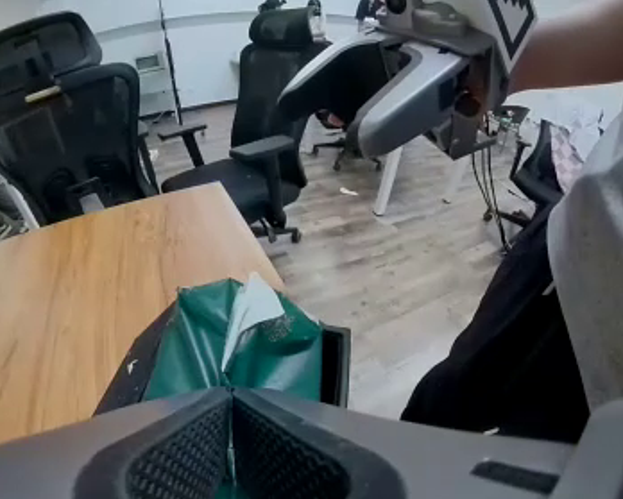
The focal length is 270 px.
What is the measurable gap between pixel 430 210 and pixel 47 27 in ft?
7.462

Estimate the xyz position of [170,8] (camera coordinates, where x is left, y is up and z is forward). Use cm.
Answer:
(162.2, 333.5, 256.4)

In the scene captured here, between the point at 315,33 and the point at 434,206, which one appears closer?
the point at 315,33

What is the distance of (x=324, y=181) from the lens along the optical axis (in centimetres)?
218.4

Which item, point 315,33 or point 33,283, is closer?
point 33,283

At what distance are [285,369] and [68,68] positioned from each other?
32.29 inches

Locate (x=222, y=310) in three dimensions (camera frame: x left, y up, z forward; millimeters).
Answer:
(44, -32, 132)

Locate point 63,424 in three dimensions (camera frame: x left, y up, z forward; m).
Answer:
(0.218, -0.173, 0.154)

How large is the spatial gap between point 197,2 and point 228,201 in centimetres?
421.6

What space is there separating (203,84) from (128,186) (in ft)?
11.865

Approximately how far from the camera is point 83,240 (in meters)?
0.341

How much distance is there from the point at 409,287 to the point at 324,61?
55.08 inches

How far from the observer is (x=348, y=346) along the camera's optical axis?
17.6 cm

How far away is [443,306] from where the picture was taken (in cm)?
139.2

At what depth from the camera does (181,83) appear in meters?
3.267

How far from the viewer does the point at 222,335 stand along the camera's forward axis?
12.6cm

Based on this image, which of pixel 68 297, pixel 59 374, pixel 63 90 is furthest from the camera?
pixel 63 90

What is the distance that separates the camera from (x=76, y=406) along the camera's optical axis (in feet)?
0.559

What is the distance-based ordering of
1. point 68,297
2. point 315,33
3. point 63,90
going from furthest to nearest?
point 315,33, point 63,90, point 68,297

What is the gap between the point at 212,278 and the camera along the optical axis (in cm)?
32.3

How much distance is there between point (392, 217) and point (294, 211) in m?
0.681

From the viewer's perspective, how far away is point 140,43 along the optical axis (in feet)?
8.584

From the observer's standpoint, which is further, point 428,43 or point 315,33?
point 315,33
